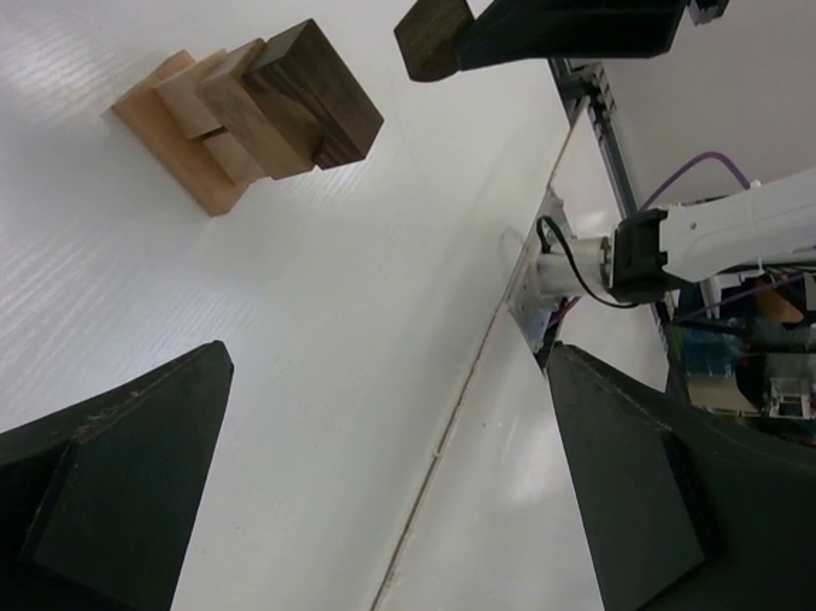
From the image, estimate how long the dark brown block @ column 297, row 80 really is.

About 2.5 inches.

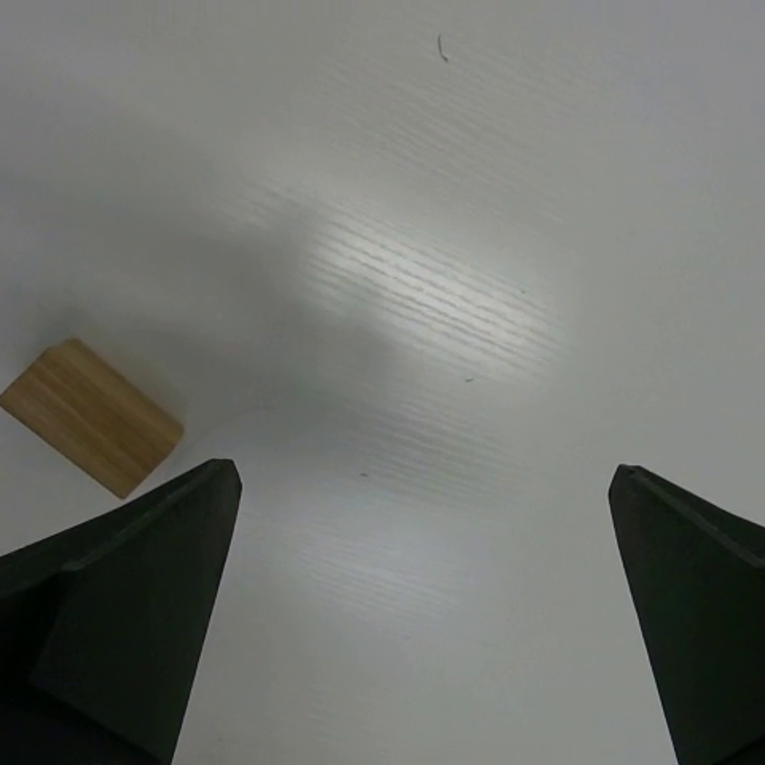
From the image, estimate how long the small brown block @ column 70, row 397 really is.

About 2.3 inches.

